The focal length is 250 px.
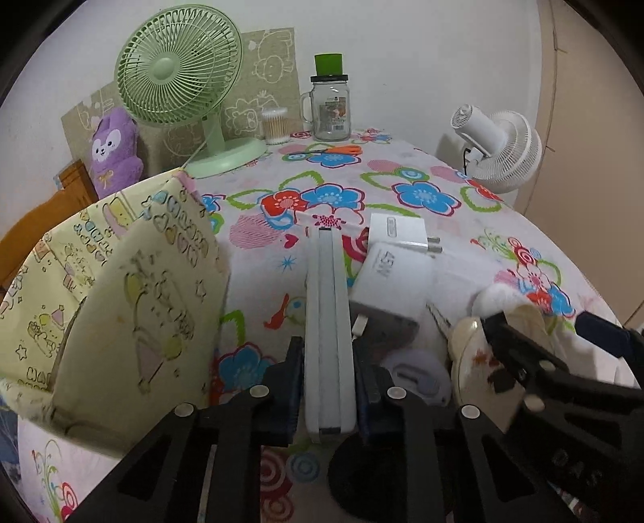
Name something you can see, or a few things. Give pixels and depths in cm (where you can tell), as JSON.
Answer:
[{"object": "purple plush", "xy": [112, 148]}, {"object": "flowered tablecloth", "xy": [257, 257], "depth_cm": 20.7}, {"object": "smaller white charger", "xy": [398, 235], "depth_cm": 17.7}, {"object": "glass jar", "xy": [329, 108]}, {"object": "green fan", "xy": [181, 81]}, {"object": "flat white slab", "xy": [327, 305], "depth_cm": 11.5}]

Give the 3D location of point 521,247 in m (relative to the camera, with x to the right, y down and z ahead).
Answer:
(0.207, -0.035, 0.197)

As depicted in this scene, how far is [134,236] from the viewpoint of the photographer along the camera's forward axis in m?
0.079

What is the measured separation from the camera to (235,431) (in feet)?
0.191

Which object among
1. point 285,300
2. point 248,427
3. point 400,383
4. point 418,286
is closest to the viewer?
point 248,427

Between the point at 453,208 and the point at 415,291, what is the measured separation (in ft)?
0.549

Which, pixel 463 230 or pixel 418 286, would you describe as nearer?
pixel 418 286

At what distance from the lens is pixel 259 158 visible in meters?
0.396

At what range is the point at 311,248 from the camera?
14.3cm

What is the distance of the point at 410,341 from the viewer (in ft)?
0.462

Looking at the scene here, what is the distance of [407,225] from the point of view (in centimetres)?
18.4

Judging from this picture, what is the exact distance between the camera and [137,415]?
0.059 metres

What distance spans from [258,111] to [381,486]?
636mm

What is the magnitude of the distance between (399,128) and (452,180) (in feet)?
1.362

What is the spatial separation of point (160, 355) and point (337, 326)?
7.8 cm

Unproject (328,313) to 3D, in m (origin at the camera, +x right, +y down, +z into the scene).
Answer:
(0.002, 0.015, 0.112)

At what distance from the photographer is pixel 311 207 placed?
0.843 feet

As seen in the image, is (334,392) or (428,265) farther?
(428,265)
